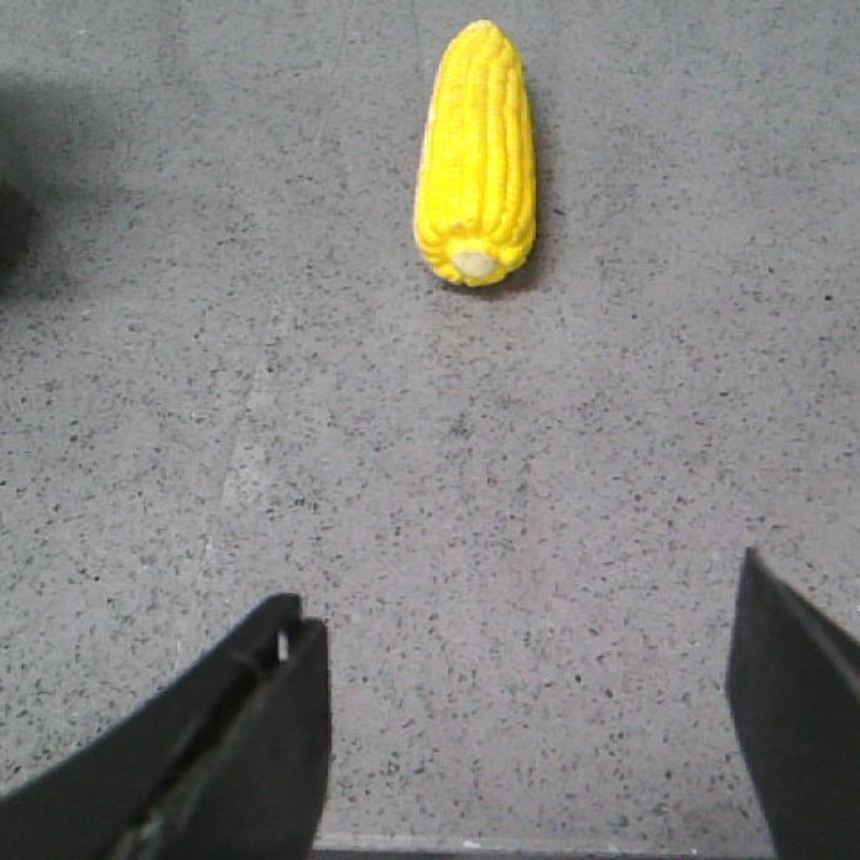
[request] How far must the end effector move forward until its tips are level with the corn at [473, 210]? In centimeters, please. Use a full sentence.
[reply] The along-axis distance from the fingertips to the corn at [473, 210] works out to 25.9cm.
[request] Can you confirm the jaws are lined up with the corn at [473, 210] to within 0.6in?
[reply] No.
